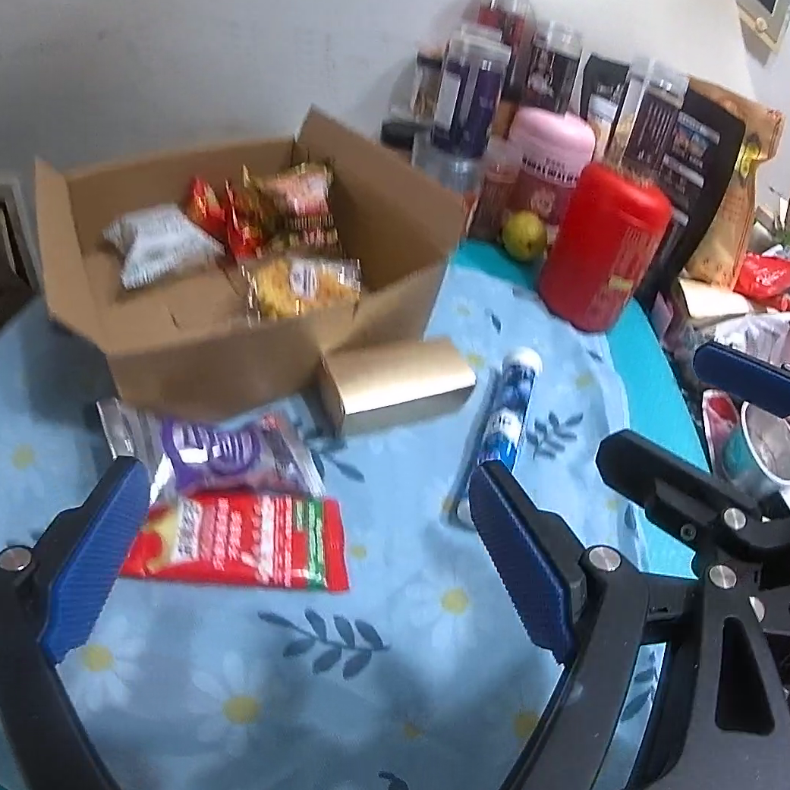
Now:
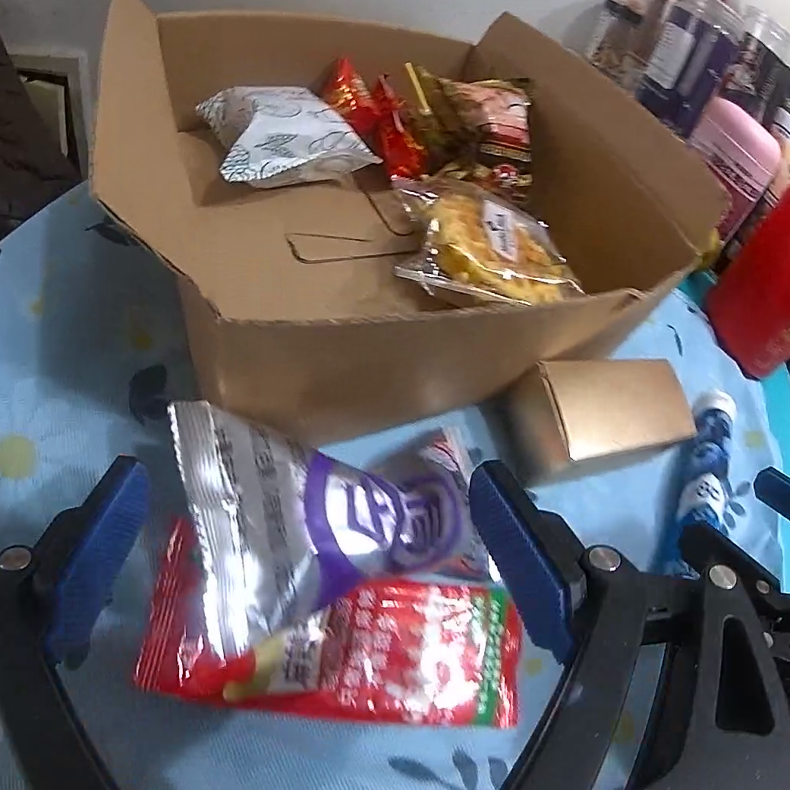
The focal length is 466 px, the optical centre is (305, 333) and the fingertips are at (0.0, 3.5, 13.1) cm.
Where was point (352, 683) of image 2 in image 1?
[220, 554]
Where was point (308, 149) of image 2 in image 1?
[174, 254]
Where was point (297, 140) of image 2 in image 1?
[166, 250]
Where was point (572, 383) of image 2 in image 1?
[350, 363]
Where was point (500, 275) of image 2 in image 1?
[295, 308]
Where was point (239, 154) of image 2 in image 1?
[130, 266]
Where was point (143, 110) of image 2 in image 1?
[66, 246]
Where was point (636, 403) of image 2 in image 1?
[412, 370]
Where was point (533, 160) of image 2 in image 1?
[335, 219]
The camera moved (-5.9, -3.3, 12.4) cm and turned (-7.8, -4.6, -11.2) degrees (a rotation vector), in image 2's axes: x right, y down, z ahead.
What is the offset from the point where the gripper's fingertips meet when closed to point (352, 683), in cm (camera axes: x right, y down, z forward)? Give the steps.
Match in image 1: (220, 554)
Lens distortion: too large to triangulate
Depth ≈ 11.4 cm
Right of the camera ≈ 1.5 cm
Down from the camera ≈ 10.8 cm
From the fingertips = (right, down, depth) - fingertips = (1.5, 10.8, 11.4) - (0.0, 3.5, 13.1) = (1.5, 7.3, -1.7) cm
Would the fingertips close on that exact spot? no
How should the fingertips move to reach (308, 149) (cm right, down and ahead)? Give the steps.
Match in image 1: (174, 254)
Lens distortion: too large to triangulate
Depth ≈ 23.4 cm
Right of the camera ≈ 0.2 cm
Down from the camera ≈ -9.8 cm
From the fingertips = (right, down, depth) - fingertips = (0.2, -9.8, 23.4) - (0.0, 3.5, 13.1) = (0.2, -13.3, 10.3) cm
Would the fingertips close on that exact spot? no
